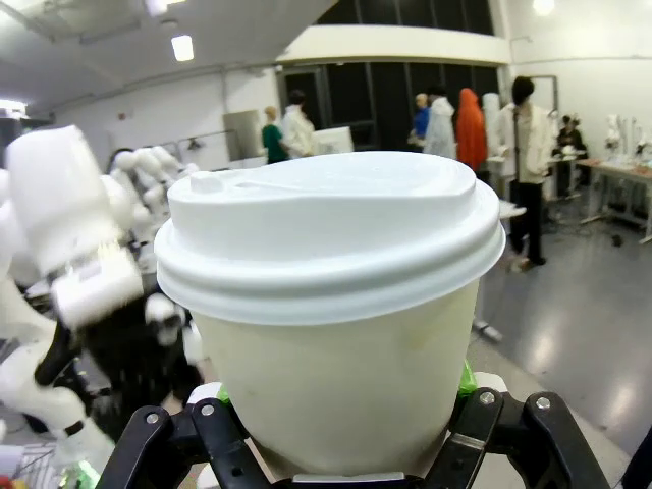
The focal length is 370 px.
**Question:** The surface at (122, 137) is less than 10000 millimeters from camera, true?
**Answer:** yes

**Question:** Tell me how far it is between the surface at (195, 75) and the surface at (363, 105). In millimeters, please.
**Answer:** 3048 millimeters

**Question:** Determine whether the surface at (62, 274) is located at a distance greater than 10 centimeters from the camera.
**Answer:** yes

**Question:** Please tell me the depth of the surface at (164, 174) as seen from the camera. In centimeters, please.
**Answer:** 220.7 centimeters

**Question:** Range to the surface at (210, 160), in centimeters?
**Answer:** 605.4 centimeters

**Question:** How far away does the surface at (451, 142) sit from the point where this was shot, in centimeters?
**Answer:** 345.4 centimeters

